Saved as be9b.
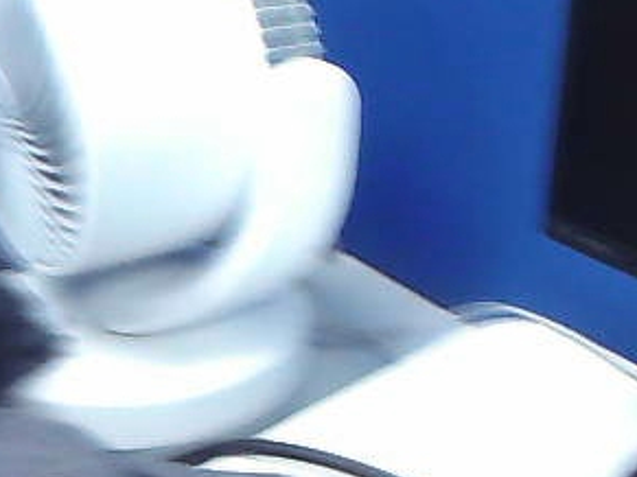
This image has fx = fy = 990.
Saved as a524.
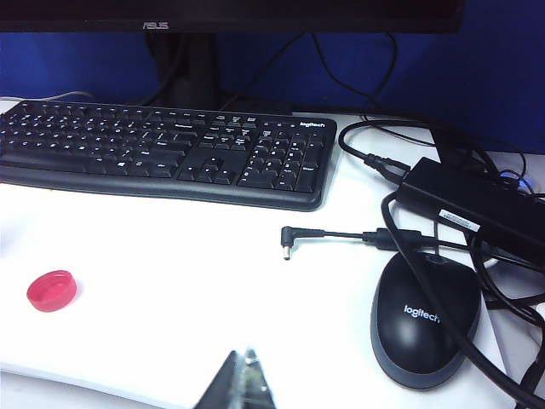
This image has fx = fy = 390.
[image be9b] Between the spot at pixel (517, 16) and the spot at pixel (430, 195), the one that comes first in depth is the spot at pixel (517, 16).
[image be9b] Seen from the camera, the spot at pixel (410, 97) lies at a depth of 69.8 centimeters.
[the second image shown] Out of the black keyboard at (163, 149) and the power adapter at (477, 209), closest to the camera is the power adapter.
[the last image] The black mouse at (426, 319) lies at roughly 22.7 centimeters from the camera.
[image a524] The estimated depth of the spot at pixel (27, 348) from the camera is 26.2 centimeters.
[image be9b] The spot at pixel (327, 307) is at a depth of 73.2 centimeters.
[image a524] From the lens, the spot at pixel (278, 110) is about 57.7 centimeters away.
